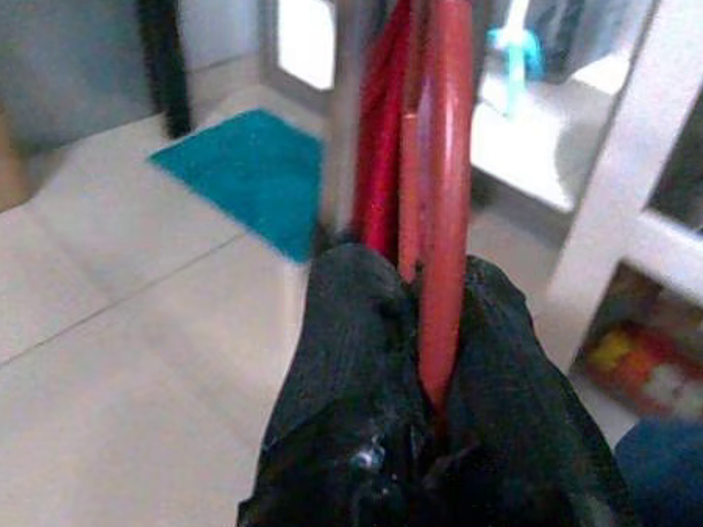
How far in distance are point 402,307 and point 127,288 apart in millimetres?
1128

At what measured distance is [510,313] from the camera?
0.073 m

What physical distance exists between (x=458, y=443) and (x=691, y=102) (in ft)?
1.953

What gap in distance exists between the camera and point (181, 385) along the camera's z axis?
0.994 metres

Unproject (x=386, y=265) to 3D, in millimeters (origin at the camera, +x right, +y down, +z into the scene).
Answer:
(5, 0, 83)

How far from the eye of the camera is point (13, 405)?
37.57 inches

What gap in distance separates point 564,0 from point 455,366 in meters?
1.084

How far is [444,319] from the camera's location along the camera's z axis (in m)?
0.067

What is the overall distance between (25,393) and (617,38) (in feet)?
3.503

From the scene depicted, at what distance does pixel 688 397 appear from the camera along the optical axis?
854 mm

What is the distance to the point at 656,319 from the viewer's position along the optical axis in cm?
81.6

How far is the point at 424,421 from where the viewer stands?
6.4 cm

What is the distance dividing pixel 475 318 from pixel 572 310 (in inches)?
30.12

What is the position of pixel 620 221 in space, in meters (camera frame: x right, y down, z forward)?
(0.287, -0.045, 0.666)

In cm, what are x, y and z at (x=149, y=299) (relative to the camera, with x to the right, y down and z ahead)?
(-35.1, 6.1, 111.3)

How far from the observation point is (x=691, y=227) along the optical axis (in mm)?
708

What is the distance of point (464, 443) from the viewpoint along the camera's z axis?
62 millimetres

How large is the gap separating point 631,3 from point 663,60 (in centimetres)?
46.1
